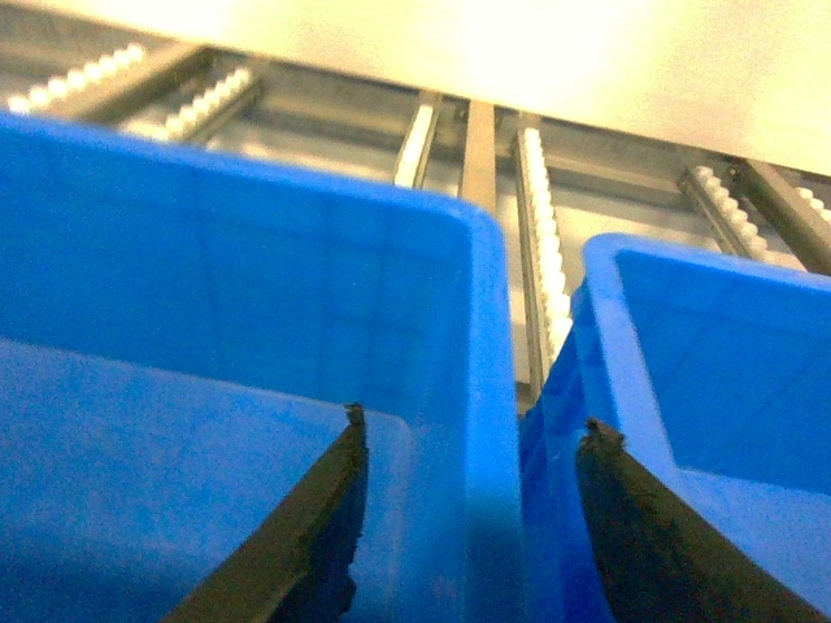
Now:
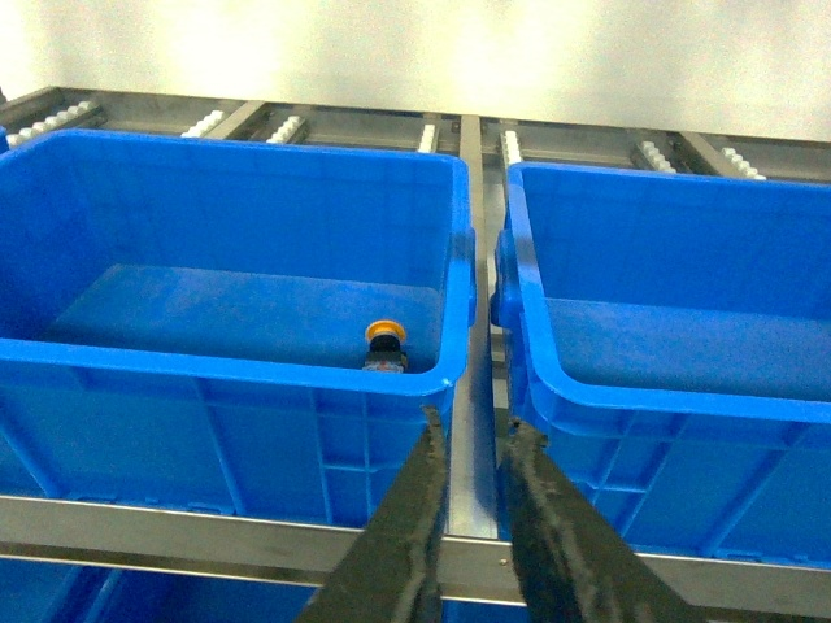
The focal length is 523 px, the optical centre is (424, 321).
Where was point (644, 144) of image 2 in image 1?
[700, 170]
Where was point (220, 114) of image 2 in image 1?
[140, 52]
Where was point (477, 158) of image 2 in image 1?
[488, 168]
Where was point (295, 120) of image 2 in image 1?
[244, 76]
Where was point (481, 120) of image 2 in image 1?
[495, 110]
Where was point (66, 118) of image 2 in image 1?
out of view
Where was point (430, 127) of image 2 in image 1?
[426, 111]
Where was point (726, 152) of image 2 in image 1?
[802, 194]
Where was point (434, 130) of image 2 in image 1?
[431, 115]
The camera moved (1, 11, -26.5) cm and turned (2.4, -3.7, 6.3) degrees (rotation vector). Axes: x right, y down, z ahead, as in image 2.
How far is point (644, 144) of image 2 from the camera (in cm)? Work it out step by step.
Same point in image 1: (700, 170)
Lens distortion: small
Without the rotation = (700, 170) rotated by (-2.4, 3.7, -6.3) degrees = (723, 157)
Disparity in x = 723 - 644 = 79 px
Pixels from centre = 723 - 424 = 299 px
Depth = (focal length × move right - pixels from centre × move ahead) / disparity = (523 × 1 - 299 × (-26.5)) / 79 = (523 - (-7923.5)) / 79 = 8446.5 / 79 = 106.9 cm
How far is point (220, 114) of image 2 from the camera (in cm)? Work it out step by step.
Same point in image 1: (140, 52)
Lens distortion: small
Without the rotation = (140, 52) rotated by (-2.4, 3.7, -6.3) degrees = (162, 116)
Disparity in x = 162 - 220 = -58 px
Pixels from centre = 162 - 424 = -262 px
Depth = (focal length × move right - pixels from centre × move ahead) / disparity = (523 × 1 - (-262) × (-26.5)) / (-58) = (523 - 6943) / (-58) = -6420 / (-58) = 110.7 cm
